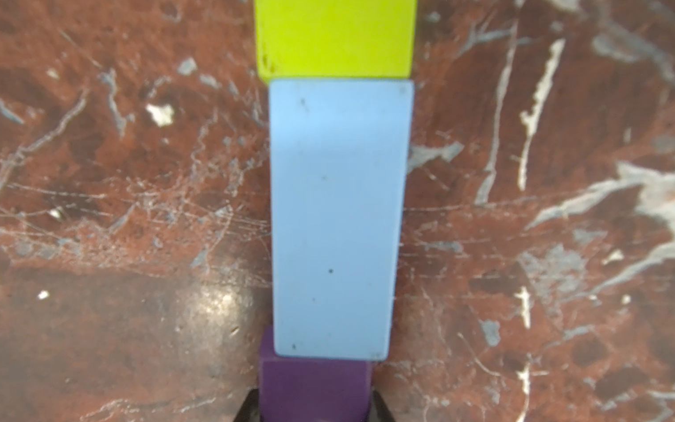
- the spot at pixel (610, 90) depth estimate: 7.8 cm
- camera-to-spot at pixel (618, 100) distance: 7.8 cm
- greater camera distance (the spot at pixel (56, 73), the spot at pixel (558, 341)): the spot at pixel (558, 341)
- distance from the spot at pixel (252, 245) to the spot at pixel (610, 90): 9.4 cm
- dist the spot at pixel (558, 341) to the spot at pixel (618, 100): 6.2 cm
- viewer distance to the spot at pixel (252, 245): 8.2 cm
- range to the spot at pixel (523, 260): 8.6 cm
